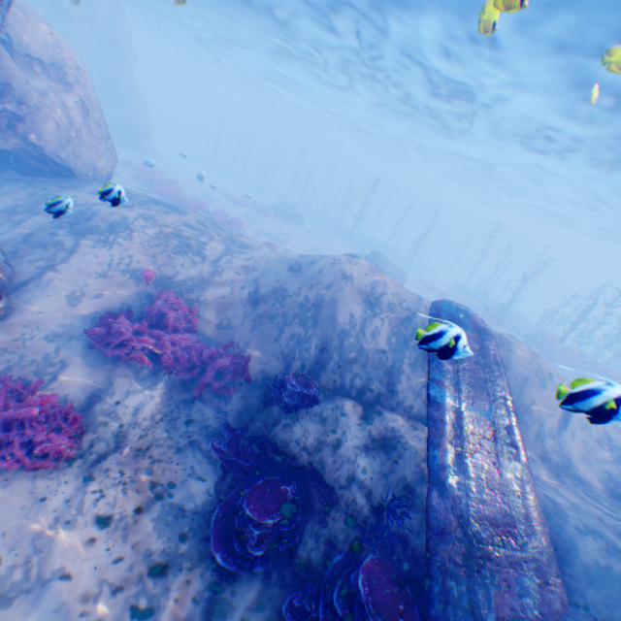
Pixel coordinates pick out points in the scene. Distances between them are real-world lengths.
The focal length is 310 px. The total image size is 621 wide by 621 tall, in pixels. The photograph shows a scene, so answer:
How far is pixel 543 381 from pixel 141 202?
46.0ft

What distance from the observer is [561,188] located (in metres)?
27.6

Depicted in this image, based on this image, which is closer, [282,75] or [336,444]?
[336,444]

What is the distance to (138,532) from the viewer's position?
4.79 m

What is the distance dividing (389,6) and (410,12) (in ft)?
3.35

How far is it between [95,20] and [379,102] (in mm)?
28067

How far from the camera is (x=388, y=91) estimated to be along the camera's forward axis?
23.4 metres

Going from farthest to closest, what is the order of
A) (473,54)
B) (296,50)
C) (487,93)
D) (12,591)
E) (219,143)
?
(219,143) → (296,50) → (487,93) → (473,54) → (12,591)

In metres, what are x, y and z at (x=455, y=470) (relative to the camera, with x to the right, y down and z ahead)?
(2.41, 2.65, 5.16)

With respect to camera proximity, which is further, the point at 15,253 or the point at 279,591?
the point at 15,253

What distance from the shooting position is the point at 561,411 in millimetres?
8320

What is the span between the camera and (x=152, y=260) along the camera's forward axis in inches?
338

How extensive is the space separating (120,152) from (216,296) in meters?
29.4

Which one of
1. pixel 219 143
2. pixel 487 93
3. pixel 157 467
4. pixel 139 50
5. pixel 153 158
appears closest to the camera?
pixel 157 467

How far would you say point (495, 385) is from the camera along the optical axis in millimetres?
6215

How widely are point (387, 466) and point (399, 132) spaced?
119ft

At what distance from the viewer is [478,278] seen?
231ft

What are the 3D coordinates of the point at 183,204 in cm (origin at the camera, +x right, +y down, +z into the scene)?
(-825, -692, 2023)

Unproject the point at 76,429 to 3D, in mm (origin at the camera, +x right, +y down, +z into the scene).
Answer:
(-4062, 2061, 5383)

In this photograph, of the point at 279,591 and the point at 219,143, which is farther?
the point at 219,143

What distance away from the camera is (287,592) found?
488cm

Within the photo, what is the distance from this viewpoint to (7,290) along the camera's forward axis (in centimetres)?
655

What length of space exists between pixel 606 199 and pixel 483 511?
31.6 m
